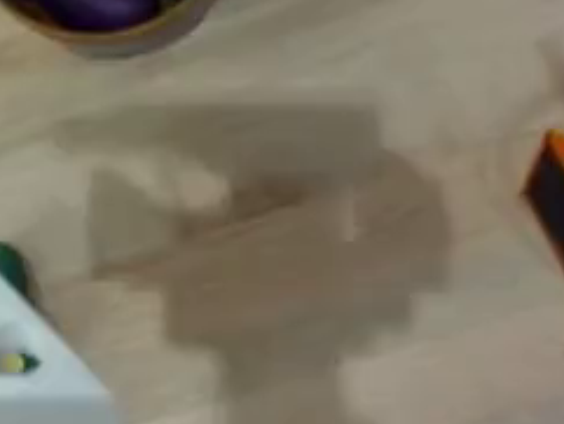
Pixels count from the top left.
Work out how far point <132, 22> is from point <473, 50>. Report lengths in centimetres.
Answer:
I'd say 19.8 cm.
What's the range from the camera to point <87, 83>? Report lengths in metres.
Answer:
0.490 m or so.
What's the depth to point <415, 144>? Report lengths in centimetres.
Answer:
Point <415, 144> sits about 50.7 cm away.
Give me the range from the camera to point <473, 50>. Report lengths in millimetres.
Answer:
I'd estimate 516 mm.
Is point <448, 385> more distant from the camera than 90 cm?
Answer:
No.
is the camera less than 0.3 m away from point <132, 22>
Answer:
No.
